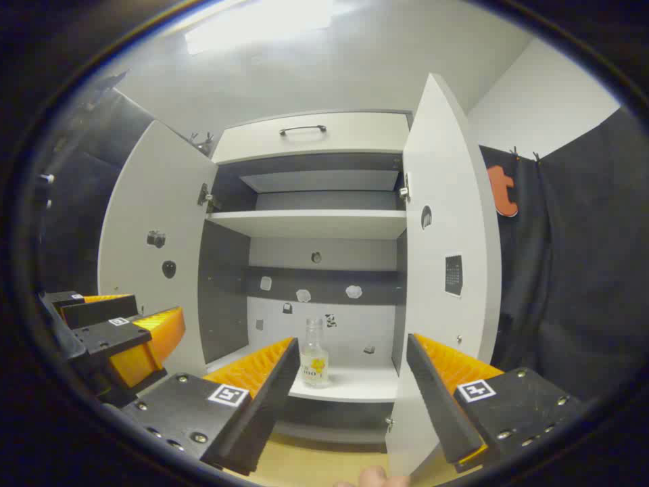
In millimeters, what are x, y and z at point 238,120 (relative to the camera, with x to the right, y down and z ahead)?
(-705, -1089, 1359)

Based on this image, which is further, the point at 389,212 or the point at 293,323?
the point at 293,323

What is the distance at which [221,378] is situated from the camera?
8.4cm

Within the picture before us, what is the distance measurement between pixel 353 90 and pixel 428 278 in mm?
1756

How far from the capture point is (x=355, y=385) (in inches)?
16.22

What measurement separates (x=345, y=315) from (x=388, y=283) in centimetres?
18.3

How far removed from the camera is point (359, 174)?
21.82 inches

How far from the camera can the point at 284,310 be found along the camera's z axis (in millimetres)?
690

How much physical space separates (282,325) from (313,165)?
22.40 inches

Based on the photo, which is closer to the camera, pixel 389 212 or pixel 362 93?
pixel 389 212

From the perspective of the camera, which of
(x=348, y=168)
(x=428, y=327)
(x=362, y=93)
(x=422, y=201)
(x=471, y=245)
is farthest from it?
(x=362, y=93)

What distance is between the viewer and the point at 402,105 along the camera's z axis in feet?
4.636

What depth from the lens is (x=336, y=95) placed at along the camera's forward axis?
1.354m

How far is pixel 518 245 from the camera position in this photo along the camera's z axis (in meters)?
0.607

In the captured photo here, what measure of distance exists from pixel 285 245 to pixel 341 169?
347 mm

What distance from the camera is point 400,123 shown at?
1.430 feet

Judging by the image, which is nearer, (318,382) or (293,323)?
(318,382)

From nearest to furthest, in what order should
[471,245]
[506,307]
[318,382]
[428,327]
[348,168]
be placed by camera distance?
1. [471,245]
2. [428,327]
3. [318,382]
4. [348,168]
5. [506,307]

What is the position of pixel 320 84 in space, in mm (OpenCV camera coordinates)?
(-78, -1355, 1230)

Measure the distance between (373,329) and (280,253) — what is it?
417 millimetres

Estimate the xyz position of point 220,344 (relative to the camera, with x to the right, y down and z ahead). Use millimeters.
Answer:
(-308, 320, 508)

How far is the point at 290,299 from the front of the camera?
694 mm

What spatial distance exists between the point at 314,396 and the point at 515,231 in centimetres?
93.3
